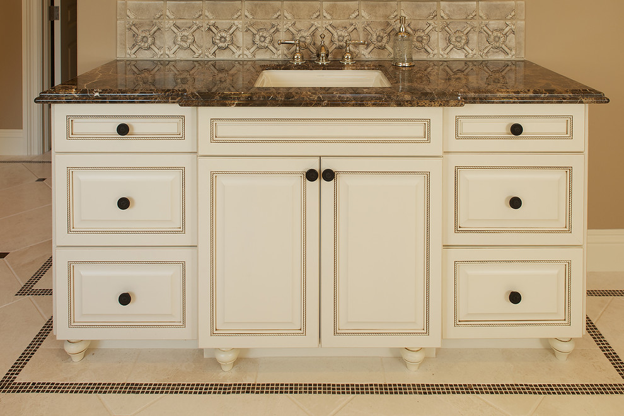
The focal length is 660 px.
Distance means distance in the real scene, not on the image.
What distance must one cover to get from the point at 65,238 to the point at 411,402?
1.09m

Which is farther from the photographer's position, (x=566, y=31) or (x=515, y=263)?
(x=566, y=31)

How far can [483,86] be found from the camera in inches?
73.9

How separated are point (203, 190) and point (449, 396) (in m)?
0.90

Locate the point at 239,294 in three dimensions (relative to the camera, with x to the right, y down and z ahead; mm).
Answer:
(-209, 249, 1923)

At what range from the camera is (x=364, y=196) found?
1862 mm

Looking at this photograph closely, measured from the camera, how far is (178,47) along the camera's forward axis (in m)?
2.45

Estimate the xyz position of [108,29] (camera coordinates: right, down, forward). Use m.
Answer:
(-0.75, -0.66, 2.44)

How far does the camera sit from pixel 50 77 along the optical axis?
4773mm

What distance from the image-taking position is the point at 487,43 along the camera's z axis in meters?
2.44

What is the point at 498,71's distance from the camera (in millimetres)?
2188

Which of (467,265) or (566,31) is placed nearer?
(467,265)

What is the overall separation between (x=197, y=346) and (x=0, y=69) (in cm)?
359

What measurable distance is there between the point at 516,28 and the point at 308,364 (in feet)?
4.68

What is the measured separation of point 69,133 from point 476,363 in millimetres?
1385

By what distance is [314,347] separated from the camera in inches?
78.5

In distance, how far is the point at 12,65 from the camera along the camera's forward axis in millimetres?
4777

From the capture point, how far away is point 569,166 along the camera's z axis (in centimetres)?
189

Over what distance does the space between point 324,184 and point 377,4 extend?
0.91 metres

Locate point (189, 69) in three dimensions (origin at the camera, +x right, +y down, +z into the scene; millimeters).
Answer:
(-415, -470, 2248)

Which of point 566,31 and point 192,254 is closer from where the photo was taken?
point 192,254
